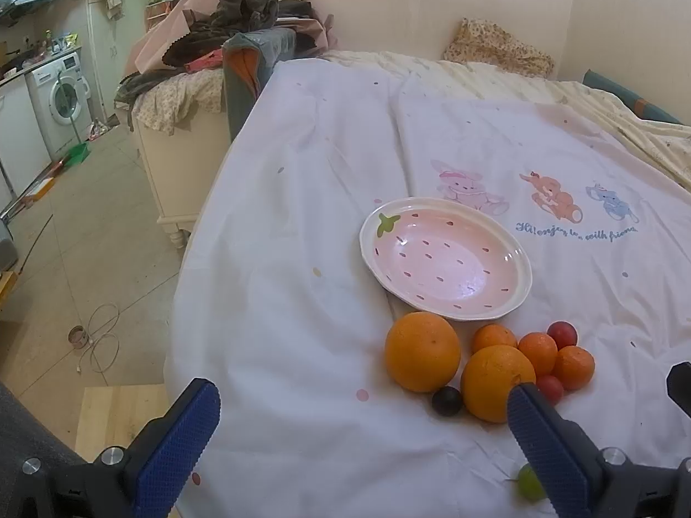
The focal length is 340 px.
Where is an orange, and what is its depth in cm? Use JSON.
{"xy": [422, 349], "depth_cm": 24.5}
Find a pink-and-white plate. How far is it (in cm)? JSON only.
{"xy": [438, 254], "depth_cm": 39.4}
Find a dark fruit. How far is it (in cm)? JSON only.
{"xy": [447, 401], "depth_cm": 24.3}
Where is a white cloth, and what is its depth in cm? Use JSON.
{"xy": [325, 498], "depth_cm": 19.0}
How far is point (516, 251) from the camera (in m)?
0.38
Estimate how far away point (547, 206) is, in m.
0.49
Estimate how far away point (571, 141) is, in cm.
73.1
